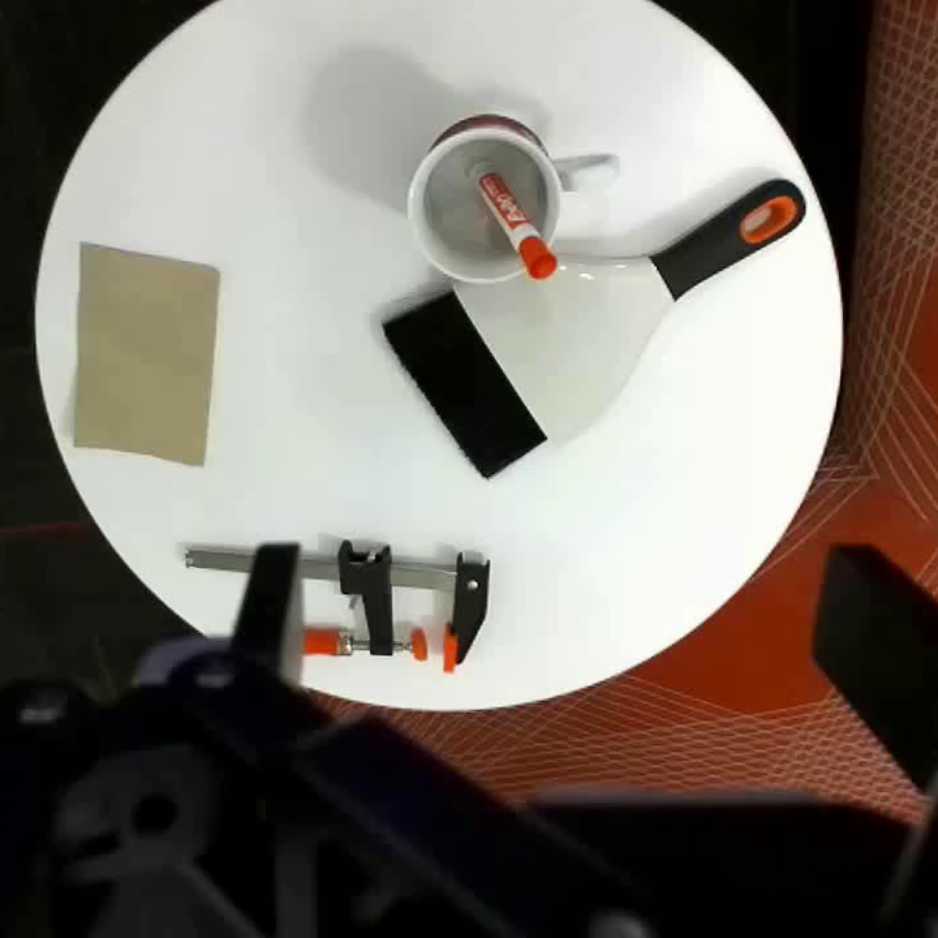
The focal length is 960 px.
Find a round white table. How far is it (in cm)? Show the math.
Position in the image: (318, 351)
Opposite edges: (37, 355), (840, 355)
Apparent span = 840 - 37 = 803 px
Real span: about 59.8 cm
Depth = focal length * real span / apparent span = 960 * 59.8 / 803 = 71.5 cm
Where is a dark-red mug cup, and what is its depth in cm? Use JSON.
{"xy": [455, 233], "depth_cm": 65.9}
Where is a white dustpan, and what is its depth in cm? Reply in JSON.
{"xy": [579, 351], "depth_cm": 69.0}
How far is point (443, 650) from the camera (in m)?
0.827
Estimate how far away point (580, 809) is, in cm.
9.6
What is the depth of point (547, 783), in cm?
123.7
